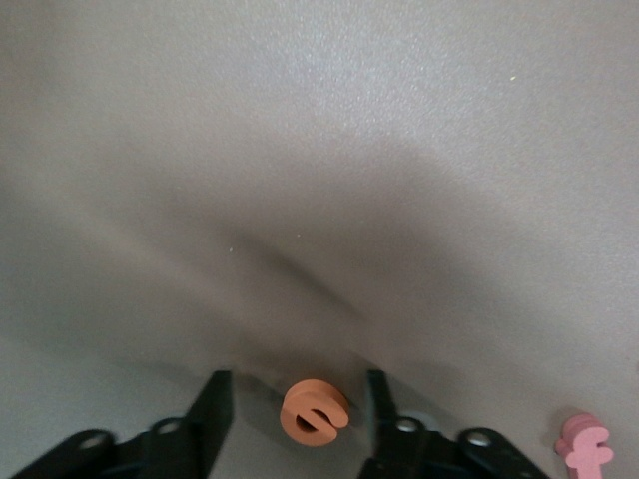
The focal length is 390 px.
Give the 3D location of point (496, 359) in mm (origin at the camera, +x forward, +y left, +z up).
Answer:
(147, -66, -44)

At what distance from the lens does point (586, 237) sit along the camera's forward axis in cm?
13.3

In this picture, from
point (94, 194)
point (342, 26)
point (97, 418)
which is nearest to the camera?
point (342, 26)

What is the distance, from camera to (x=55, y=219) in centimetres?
14.7

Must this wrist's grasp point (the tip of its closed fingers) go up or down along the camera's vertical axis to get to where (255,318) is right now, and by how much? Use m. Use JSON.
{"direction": "up", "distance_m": 0.033}

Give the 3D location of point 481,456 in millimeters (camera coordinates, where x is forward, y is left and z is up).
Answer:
(98, -41, -54)

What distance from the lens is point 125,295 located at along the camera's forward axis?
0.152 m

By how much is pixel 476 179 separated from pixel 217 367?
0.122 m

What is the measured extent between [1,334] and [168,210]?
0.312 ft

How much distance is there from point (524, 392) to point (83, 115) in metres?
0.194

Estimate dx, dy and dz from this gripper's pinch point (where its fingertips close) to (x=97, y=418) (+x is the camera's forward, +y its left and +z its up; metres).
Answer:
(0.004, 0.089, -0.014)

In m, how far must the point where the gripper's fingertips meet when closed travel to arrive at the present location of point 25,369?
0.118

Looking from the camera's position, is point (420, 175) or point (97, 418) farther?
point (97, 418)

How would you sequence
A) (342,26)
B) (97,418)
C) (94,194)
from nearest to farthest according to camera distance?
(342,26)
(94,194)
(97,418)

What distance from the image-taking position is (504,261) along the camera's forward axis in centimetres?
13.7

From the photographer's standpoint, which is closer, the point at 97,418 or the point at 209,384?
the point at 209,384

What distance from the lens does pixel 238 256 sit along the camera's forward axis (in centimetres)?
14.5

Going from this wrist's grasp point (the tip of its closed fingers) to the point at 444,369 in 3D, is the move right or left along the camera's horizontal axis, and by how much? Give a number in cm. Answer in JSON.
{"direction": "right", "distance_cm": 5.8}

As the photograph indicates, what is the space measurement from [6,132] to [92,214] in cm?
4.1

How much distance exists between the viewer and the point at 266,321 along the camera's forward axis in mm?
150

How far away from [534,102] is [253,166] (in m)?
0.095

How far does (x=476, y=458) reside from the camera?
97mm

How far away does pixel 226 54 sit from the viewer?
0.418ft

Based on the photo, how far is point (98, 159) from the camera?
0.458 feet

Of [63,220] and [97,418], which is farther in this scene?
[97,418]

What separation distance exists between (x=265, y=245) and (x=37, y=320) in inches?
4.04

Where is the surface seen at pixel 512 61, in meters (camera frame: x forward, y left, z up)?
(0.121, -0.060, 0.058)
